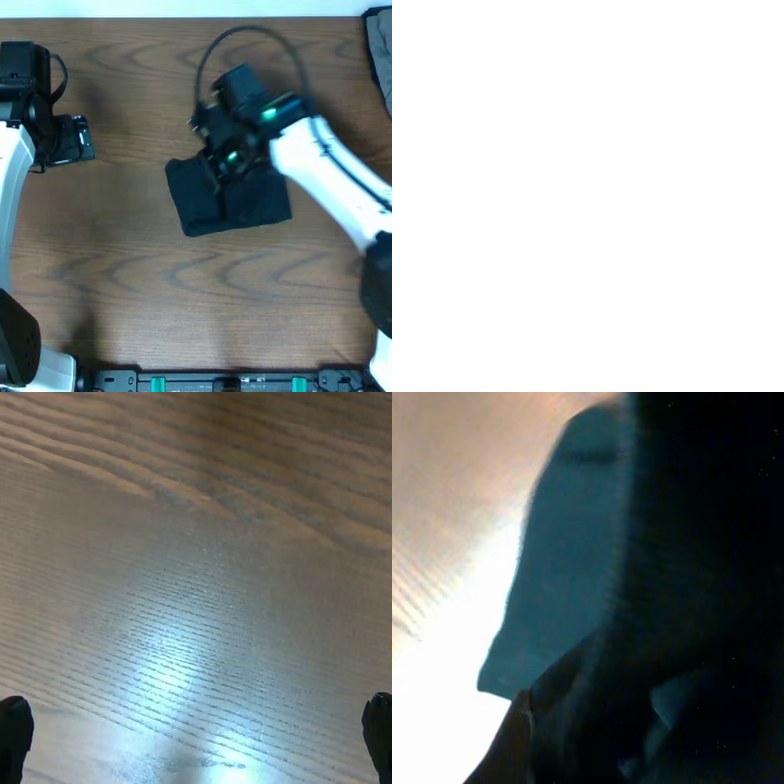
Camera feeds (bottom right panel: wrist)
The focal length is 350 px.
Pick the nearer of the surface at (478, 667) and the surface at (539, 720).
The surface at (539, 720), it seems.
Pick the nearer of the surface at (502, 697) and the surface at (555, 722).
The surface at (555, 722), it seems.
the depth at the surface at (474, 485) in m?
The surface at (474, 485) sits about 0.206 meters away.
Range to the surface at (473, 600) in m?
0.220 meters, roughly.
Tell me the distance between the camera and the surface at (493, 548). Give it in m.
Estimated at 0.210 meters.
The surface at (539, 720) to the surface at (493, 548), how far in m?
Straight line: 0.152 meters.
